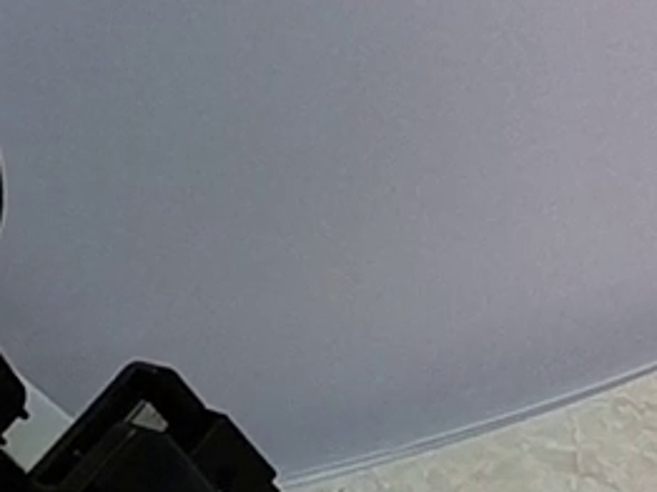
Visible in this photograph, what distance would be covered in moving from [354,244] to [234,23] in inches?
7.49

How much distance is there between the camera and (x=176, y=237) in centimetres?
58.8

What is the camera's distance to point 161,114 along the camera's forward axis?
0.547m

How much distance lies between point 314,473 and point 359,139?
0.932 ft

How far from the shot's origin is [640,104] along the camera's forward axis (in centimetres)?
66.9

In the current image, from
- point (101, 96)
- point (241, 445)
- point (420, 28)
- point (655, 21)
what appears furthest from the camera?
point (655, 21)

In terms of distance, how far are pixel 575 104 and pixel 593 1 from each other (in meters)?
0.081

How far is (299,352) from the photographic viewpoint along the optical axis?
662 millimetres

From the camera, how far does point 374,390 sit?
701 millimetres

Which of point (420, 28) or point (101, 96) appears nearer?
point (101, 96)

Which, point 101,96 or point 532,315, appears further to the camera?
point 532,315

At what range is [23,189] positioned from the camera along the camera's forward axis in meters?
0.539

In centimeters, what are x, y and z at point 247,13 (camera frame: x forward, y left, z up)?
(53.5, 5.2, 14.9)

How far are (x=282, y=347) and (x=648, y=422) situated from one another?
311mm

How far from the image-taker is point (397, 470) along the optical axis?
661 millimetres

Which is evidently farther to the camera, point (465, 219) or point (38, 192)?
point (465, 219)

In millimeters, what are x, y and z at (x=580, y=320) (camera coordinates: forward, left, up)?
(746, -225, -70)

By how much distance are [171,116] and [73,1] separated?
0.328 ft

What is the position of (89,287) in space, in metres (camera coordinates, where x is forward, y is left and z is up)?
(0.584, 0.166, -0.031)

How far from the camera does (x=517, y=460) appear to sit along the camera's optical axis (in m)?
0.658

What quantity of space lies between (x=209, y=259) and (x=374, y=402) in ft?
0.662

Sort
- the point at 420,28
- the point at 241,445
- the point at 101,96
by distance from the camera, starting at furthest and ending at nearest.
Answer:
the point at 420,28
the point at 101,96
the point at 241,445

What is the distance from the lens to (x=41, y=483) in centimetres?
19.1
